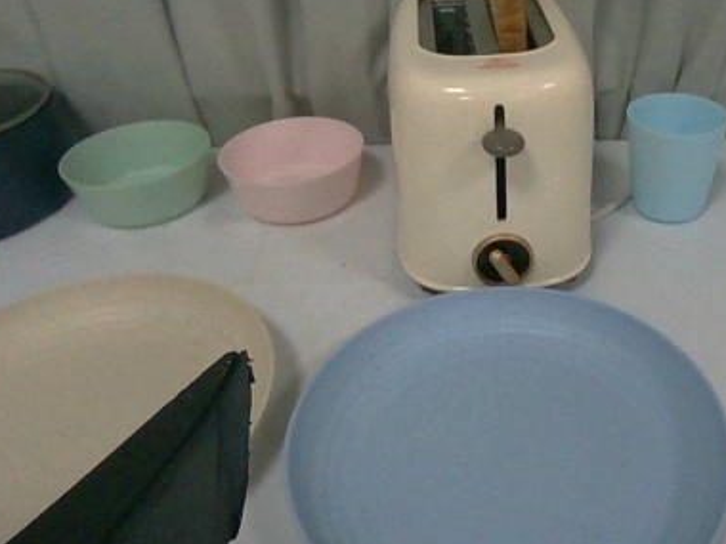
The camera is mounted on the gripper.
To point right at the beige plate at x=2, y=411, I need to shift 27.5cm to the left and 25.7cm down.
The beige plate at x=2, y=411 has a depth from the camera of 43.1cm.
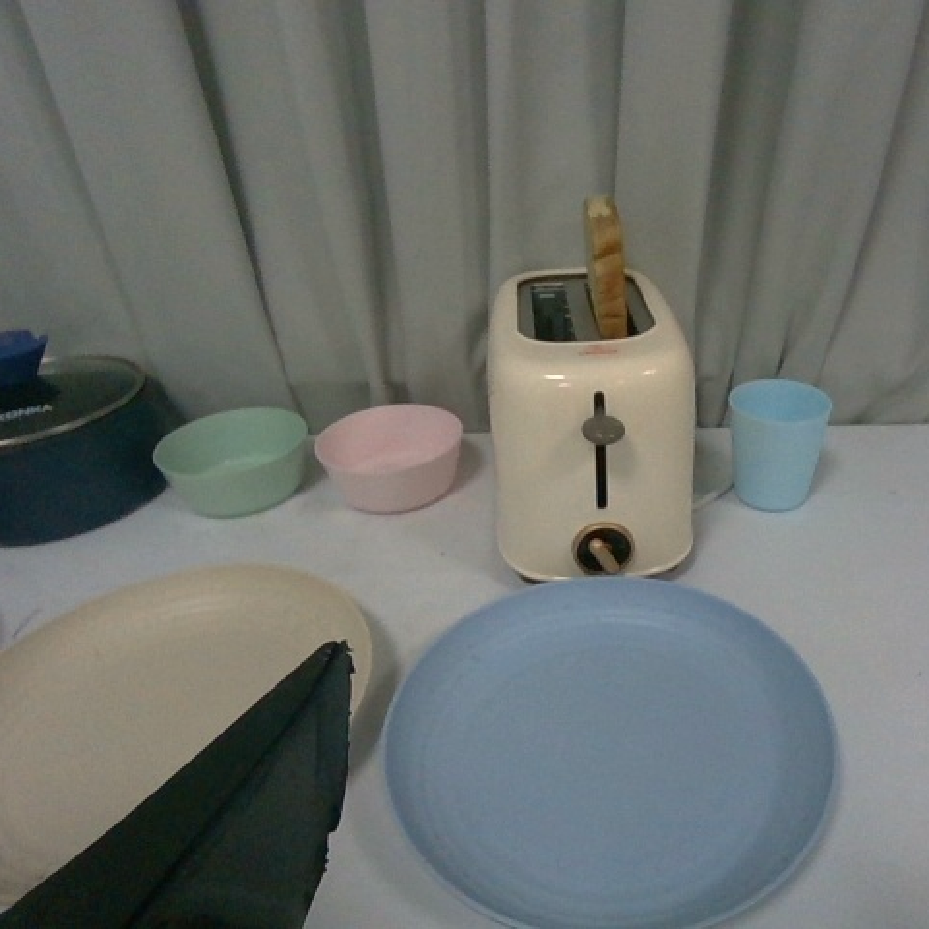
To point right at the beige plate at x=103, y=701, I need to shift 27.2cm to the left and 25.7cm down.
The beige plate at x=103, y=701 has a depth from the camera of 43.0cm.
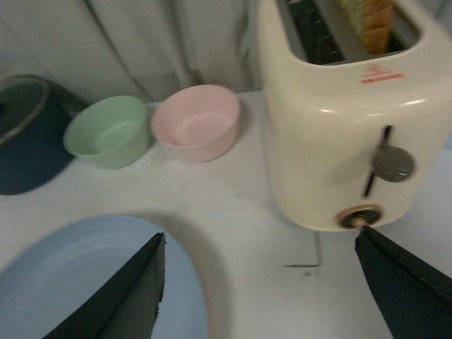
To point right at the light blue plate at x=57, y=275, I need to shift 18.8cm to the left and 17.3cm down.
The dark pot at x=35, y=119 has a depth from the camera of 34.8cm.
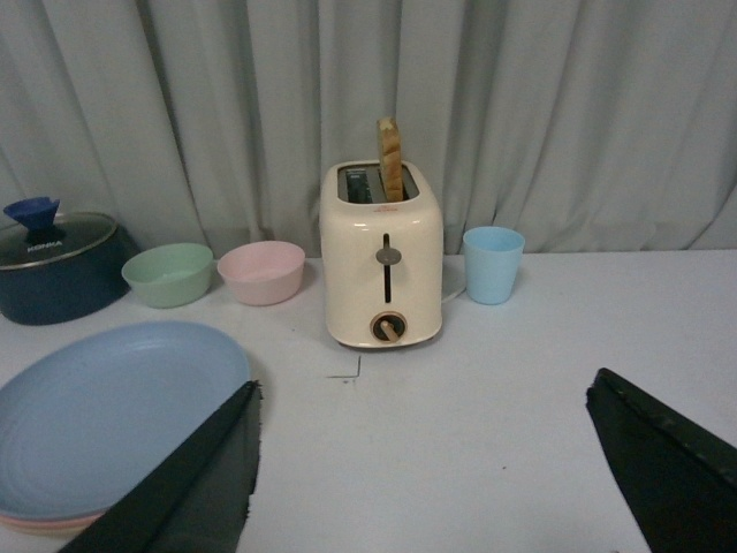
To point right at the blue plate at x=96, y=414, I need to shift 26.9cm to the left and 25.7cm down.
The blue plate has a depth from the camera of 43.4cm.
